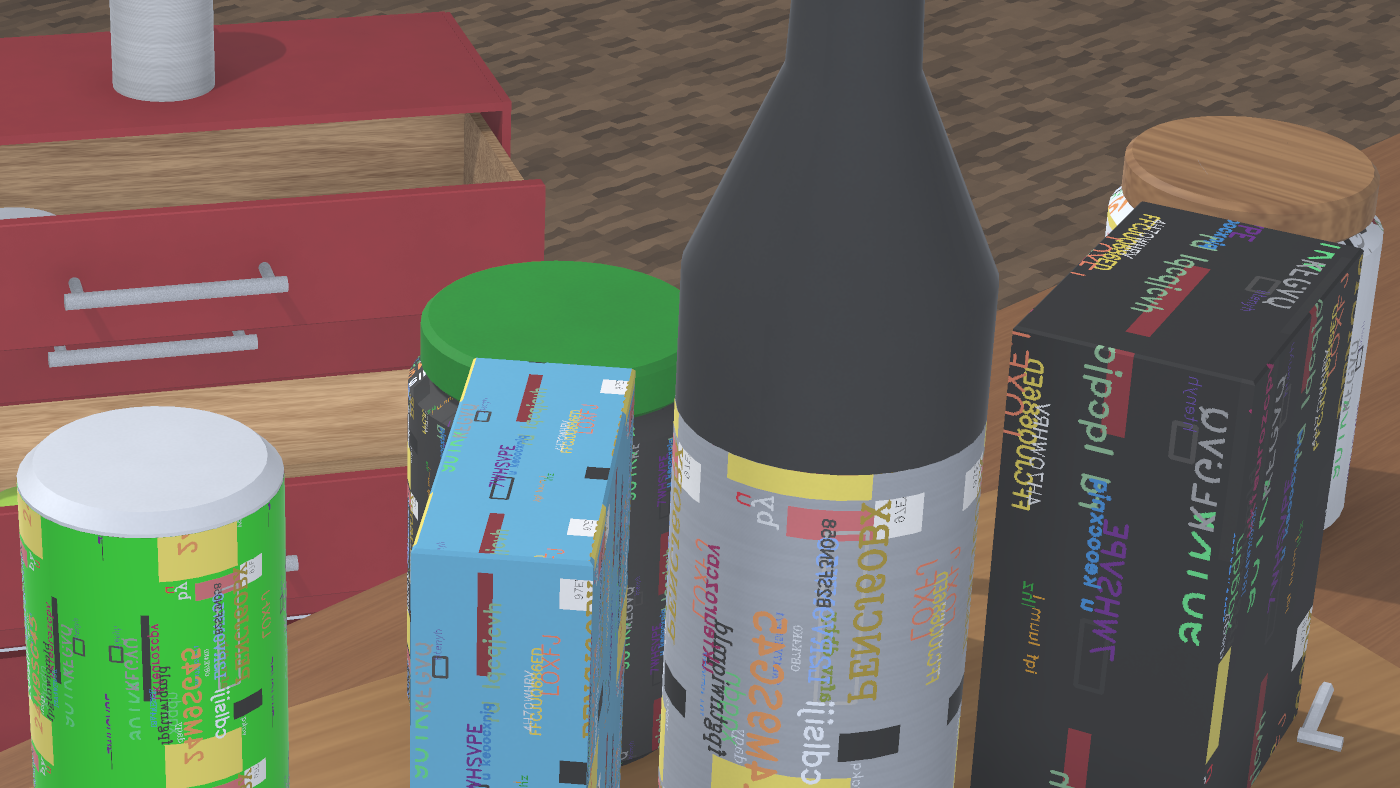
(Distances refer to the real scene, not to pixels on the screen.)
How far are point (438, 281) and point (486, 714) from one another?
1.580 m

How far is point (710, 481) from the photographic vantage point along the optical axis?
767mm

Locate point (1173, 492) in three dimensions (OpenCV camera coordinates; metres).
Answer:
(0.121, 0.025, 0.828)

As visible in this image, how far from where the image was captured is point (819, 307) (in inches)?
28.98

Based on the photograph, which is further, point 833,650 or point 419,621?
point 833,650

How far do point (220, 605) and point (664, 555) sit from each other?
0.140 m

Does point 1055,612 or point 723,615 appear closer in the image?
point 723,615

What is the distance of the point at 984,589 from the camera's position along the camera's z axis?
3.325 ft

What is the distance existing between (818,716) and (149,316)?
57.72 inches

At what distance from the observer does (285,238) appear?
86.19 inches

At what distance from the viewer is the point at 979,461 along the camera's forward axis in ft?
2.554

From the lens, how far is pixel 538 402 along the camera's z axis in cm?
71.7

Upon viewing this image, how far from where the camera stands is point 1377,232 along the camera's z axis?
101.8 centimetres

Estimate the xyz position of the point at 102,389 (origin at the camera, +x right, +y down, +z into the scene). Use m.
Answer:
(-0.433, -0.003, 2.336)

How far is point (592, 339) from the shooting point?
2.859 feet

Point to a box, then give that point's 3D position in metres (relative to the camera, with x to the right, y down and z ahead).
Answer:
[1163,506], at (0.119, 0.029, 0.831)

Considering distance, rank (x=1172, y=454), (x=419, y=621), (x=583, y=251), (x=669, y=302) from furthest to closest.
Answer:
(x=583, y=251) > (x=669, y=302) > (x=1172, y=454) > (x=419, y=621)

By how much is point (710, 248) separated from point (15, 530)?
152.4cm
